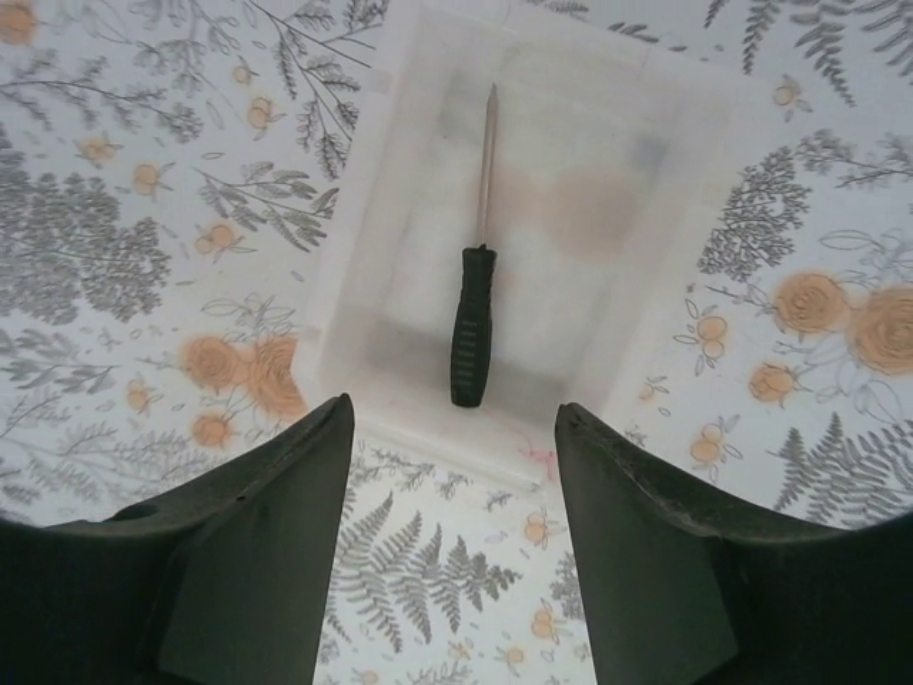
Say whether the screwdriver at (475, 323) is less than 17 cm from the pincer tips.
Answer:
Yes
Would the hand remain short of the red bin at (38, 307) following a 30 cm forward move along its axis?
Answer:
Red bin not found
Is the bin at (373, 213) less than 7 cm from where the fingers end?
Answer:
No
